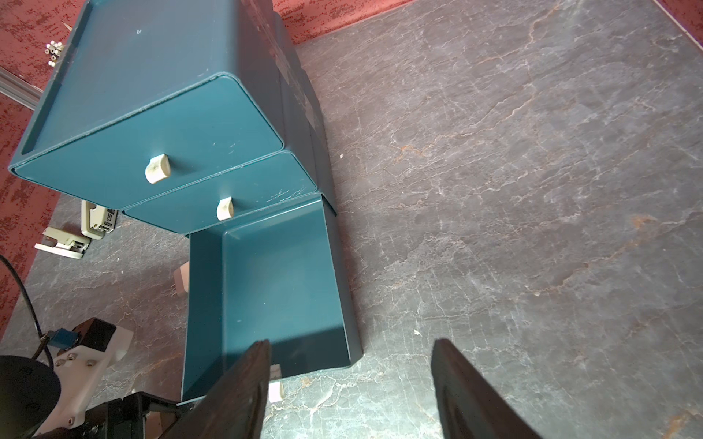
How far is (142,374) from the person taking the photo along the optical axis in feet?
1.12

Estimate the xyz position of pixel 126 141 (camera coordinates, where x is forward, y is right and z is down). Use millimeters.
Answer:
(175, -157, -49)

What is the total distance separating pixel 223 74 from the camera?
0.15m

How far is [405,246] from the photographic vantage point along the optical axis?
0.31 meters

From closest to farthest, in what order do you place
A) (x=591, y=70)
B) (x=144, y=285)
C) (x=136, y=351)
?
(x=591, y=70)
(x=136, y=351)
(x=144, y=285)

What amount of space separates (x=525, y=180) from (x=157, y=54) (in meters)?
0.38

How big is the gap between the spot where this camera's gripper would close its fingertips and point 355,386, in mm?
212

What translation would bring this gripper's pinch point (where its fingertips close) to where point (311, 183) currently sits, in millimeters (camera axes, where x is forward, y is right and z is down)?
(163, -39, -82)

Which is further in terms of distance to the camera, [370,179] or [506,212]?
[370,179]

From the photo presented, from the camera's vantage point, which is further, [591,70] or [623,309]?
[591,70]

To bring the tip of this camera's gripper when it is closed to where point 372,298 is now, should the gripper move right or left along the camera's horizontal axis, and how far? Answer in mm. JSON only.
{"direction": "right", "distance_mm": 29}

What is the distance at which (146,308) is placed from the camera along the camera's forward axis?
37.9 centimetres

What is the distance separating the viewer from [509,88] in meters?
0.34

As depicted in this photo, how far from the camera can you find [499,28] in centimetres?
38.3

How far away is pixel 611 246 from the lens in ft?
0.82

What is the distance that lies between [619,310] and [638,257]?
0.177 feet

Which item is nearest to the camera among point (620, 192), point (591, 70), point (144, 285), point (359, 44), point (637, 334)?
point (637, 334)

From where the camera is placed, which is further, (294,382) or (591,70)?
(591,70)

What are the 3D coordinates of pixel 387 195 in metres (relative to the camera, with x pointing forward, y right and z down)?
(0.336, 0.055, -0.026)

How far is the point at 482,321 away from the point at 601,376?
3.87 inches

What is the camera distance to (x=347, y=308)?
270mm

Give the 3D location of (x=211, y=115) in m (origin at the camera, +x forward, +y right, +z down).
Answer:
(0.169, -0.094, -0.064)

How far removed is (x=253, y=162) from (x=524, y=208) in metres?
0.30

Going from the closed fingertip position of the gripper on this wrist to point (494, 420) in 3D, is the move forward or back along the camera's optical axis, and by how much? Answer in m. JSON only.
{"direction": "back", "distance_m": 0.036}

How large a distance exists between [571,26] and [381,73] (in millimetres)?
272

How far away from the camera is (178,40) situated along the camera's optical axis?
0.579 ft

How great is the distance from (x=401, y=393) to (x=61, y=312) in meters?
0.57
